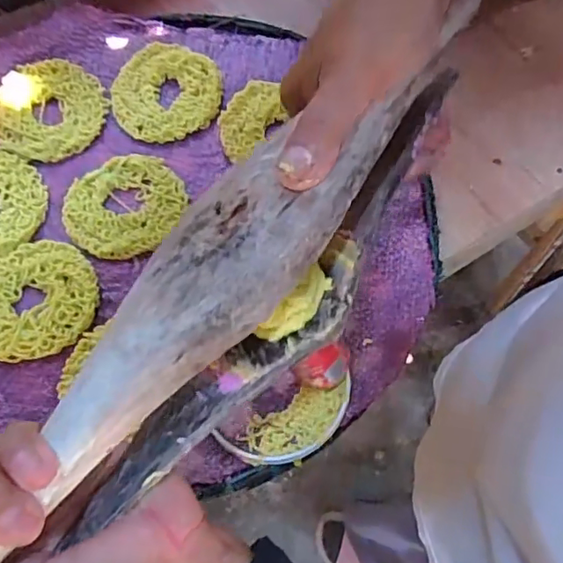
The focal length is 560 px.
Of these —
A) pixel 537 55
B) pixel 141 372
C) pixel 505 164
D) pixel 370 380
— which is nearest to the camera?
pixel 141 372

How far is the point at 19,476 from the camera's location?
198mm

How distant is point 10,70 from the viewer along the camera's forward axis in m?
0.422

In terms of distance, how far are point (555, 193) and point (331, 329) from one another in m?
0.238

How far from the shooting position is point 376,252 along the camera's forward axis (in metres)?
0.367

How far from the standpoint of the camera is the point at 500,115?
0.421 m

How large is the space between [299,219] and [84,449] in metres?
0.118

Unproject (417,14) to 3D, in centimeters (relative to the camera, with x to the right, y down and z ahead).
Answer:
(5.4, -10.5, 23.1)

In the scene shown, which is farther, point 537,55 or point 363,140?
point 537,55

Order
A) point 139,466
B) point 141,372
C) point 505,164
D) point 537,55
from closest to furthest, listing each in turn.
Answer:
point 141,372, point 139,466, point 505,164, point 537,55

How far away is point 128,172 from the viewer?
0.393 metres

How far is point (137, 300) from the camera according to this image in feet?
0.728

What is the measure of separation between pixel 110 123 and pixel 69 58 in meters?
0.069

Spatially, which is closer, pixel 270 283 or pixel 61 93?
pixel 270 283

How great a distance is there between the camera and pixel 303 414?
1.031ft

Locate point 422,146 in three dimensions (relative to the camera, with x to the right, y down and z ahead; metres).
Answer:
(0.073, -0.068, 0.293)

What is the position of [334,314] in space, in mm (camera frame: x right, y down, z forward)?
(23, 15, 244)

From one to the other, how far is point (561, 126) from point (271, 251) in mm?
307

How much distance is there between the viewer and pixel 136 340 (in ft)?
0.700

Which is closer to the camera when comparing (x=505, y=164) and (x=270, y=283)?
(x=270, y=283)

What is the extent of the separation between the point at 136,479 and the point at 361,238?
0.145m

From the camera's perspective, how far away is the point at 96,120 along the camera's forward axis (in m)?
0.411

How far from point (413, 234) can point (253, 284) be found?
0.610ft
